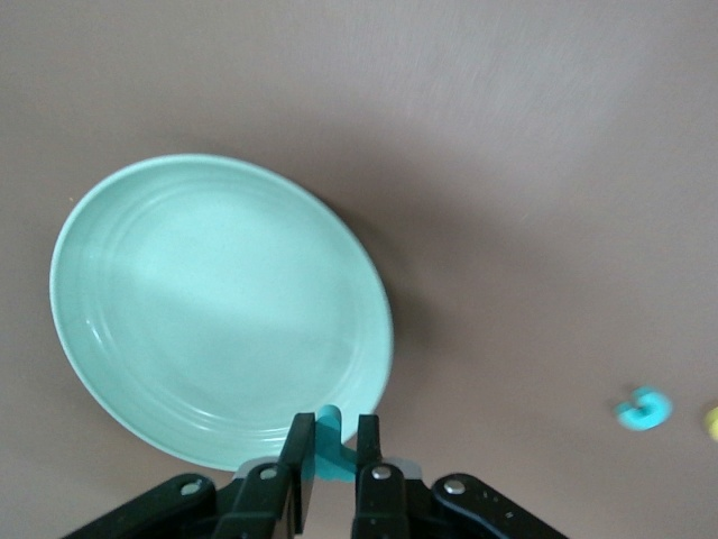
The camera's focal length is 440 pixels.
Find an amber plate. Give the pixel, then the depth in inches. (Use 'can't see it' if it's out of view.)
can't see it

